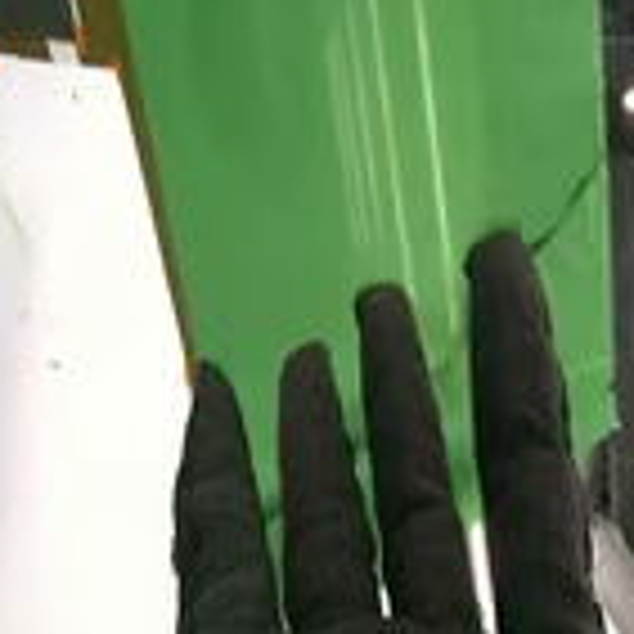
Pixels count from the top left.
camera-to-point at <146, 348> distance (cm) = 40
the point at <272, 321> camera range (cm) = 139
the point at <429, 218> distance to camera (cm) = 137
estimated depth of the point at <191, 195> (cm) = 132
